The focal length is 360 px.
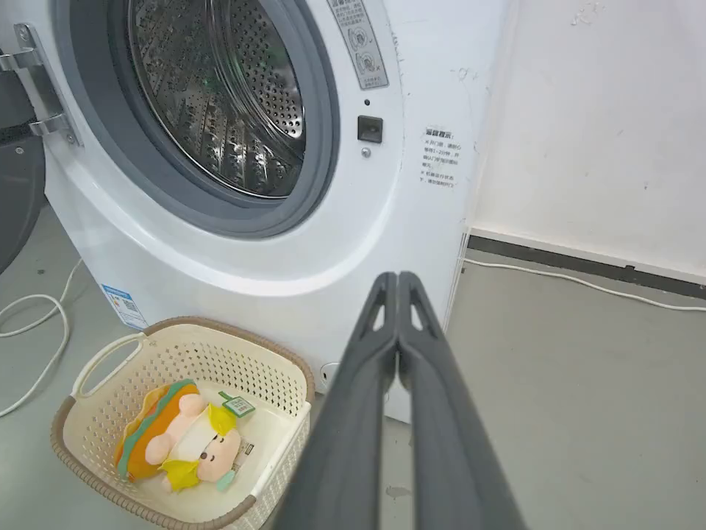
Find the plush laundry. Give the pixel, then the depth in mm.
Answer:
[182,445], 519 mm

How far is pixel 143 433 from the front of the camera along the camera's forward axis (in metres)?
0.53

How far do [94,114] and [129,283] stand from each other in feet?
0.94

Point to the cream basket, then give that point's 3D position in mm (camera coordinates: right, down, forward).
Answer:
[141, 345], at (-323, 123, 579)

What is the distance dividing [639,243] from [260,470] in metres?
0.90

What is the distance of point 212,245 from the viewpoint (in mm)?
515

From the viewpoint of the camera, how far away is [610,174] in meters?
0.70

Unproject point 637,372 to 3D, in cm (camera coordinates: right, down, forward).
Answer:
(55.5, 21.0, 64.4)

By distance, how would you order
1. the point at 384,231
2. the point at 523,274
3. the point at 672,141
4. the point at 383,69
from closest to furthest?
the point at 383,69 < the point at 384,231 < the point at 672,141 < the point at 523,274

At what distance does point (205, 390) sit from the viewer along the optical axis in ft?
2.17

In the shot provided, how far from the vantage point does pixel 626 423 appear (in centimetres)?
57.5

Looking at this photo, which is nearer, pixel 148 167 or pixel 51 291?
pixel 148 167

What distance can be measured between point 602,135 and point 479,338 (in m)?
0.48

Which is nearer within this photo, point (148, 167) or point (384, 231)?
point (384, 231)

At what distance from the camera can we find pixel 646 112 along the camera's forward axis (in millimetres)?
618

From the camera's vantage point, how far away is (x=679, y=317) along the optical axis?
73.1 cm

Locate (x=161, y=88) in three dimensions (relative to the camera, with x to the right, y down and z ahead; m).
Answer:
(-0.259, -0.239, 0.503)

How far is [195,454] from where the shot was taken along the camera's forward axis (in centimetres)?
51.7

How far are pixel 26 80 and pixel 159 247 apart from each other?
24.5 centimetres
